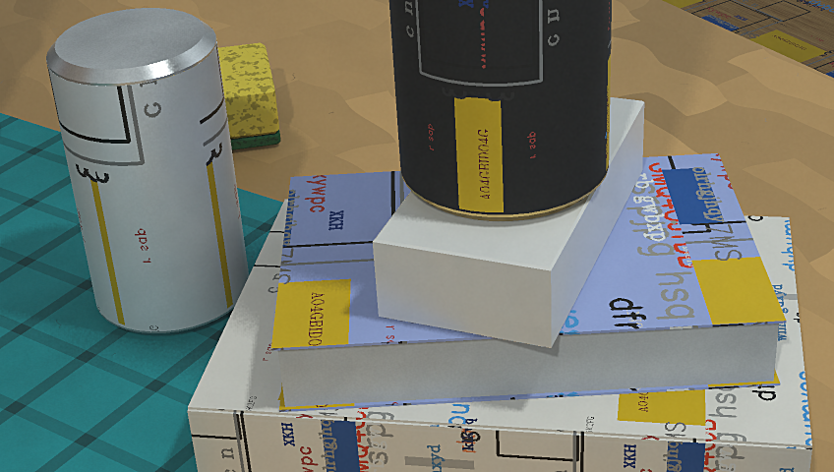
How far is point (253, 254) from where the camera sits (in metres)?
0.657

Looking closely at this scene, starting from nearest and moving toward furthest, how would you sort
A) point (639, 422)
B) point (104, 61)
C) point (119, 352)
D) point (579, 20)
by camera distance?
point (579, 20) → point (639, 422) → point (104, 61) → point (119, 352)

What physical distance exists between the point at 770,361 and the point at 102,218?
10.32 inches

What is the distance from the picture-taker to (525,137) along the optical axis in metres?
0.473

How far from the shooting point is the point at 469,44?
0.457m

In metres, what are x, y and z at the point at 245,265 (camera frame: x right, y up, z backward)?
(-0.073, -0.013, -0.620)

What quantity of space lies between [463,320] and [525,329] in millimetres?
22

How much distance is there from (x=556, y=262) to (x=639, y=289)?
52mm

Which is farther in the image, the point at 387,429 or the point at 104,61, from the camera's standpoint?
the point at 104,61

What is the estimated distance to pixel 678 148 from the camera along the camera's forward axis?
723mm

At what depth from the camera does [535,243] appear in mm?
481

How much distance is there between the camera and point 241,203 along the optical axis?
2.287 ft

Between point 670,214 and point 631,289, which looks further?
point 670,214

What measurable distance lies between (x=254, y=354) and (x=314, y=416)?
0.044 meters

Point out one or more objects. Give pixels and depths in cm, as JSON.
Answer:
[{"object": "can", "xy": [150, 167], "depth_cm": 56.1}]

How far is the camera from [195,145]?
566 millimetres

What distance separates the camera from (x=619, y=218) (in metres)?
0.553

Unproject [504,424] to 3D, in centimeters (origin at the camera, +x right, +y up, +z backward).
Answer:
(3.0, -6.4, -49.6)
